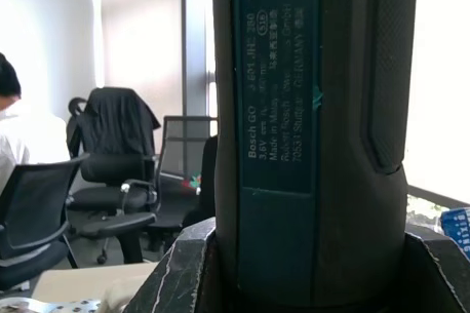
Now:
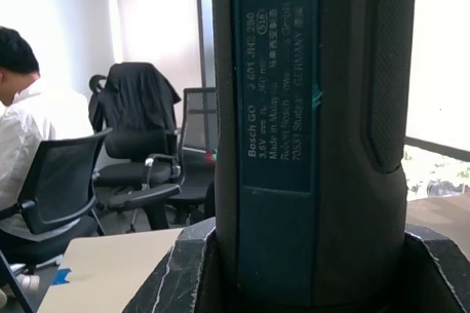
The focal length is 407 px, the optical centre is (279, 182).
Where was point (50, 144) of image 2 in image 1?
[25, 168]
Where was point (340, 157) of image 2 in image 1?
on the gripper
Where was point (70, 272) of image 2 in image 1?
hidden
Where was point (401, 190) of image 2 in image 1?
on the gripper
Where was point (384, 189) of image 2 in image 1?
on the gripper
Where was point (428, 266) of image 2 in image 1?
on the gripper
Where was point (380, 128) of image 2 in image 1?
on the gripper
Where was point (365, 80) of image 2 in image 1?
on the gripper
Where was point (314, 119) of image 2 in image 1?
on the gripper
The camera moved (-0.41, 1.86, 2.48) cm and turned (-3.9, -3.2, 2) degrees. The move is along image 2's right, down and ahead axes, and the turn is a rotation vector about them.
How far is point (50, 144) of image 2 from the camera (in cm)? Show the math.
In image 1: (25, 168)
Lens distortion: small
Without the rotation = (25, 168) rotated by (3.9, 3.2, -2) degrees = (54, 149)
Shift in y = 149 - 144 = 5 px, too small to triangulate
Depth by eye: about 137.5 cm
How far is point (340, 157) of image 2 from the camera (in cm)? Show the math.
In image 1: it moves with the camera, so can't triangulate
Depth by eye: about 6.3 cm
